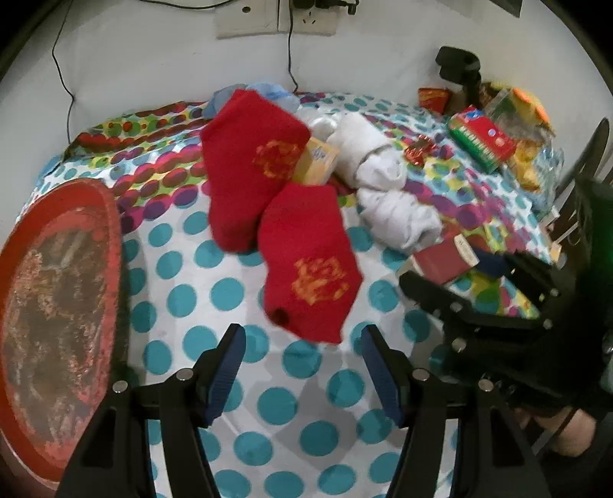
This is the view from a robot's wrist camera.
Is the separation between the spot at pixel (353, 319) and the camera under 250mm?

yep

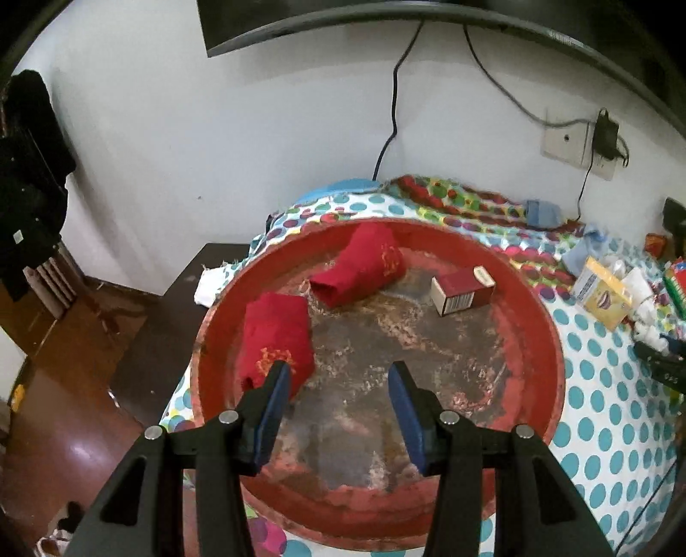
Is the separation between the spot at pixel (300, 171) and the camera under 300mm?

nope

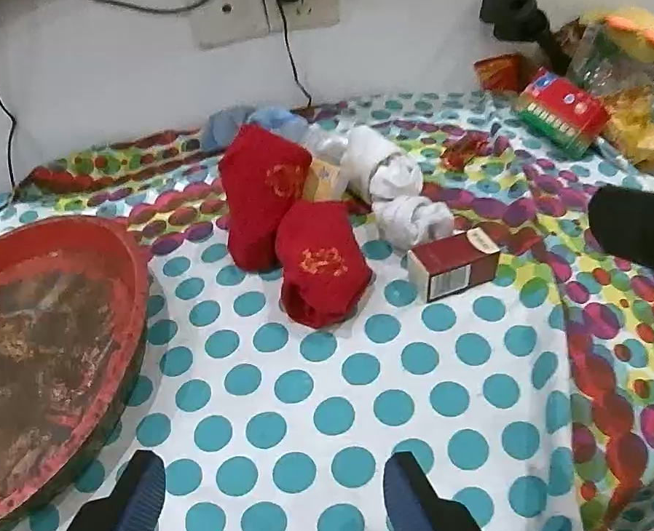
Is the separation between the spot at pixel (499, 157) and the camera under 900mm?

yep

